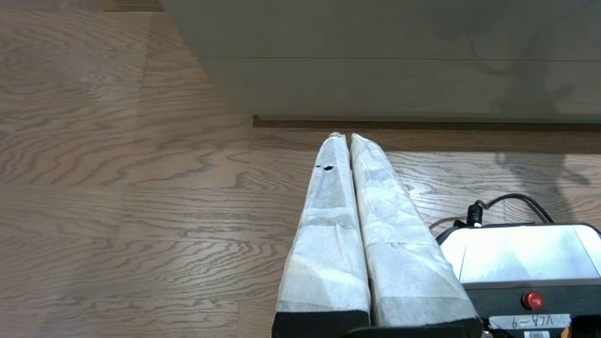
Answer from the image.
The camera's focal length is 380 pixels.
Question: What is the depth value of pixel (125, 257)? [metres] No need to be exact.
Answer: Maybe 0.93 m.

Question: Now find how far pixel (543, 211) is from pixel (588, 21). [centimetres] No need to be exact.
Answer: Looks like 52 cm.

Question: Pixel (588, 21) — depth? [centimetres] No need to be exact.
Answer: Around 51 cm.

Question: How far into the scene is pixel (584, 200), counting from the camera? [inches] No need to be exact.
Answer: The camera is 35 in from pixel (584, 200).

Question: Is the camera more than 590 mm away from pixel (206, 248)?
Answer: yes

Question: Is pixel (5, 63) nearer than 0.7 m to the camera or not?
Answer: no

